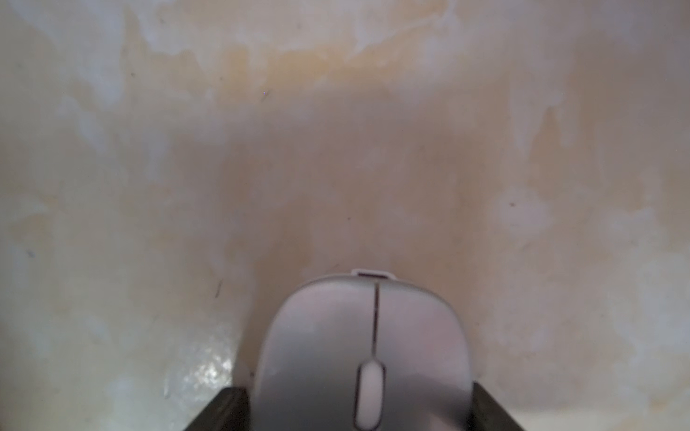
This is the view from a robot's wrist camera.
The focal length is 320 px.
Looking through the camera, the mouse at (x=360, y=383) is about 7.6 centimeters away.
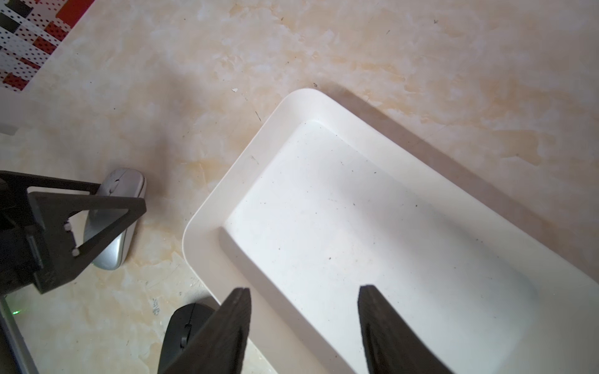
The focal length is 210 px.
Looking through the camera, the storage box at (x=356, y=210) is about 20.4 centimeters away.
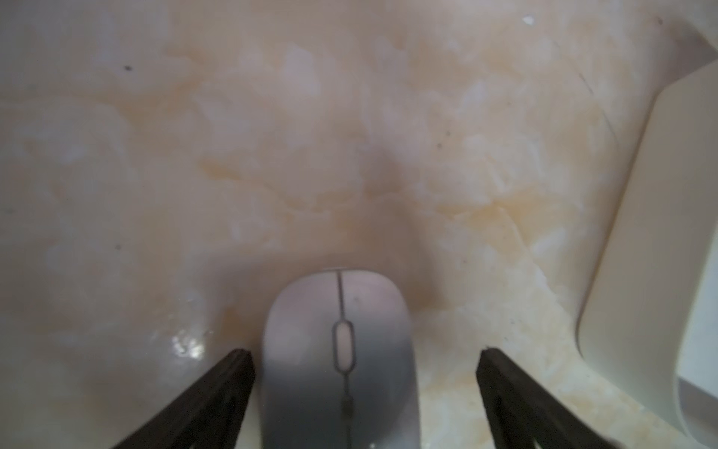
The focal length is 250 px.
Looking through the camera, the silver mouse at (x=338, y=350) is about 8.6 centimeters away.
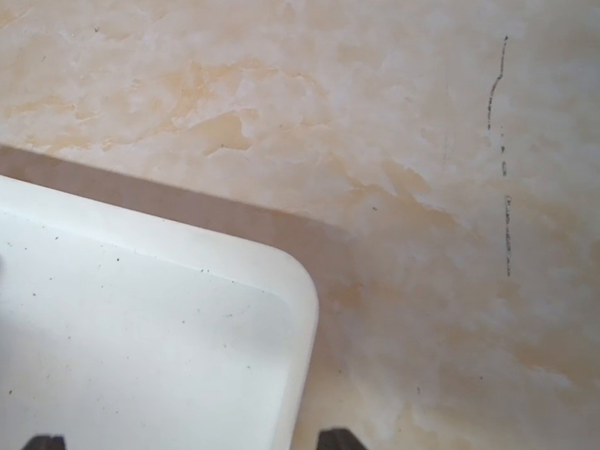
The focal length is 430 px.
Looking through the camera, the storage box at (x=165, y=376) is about 22.3 centimeters away.
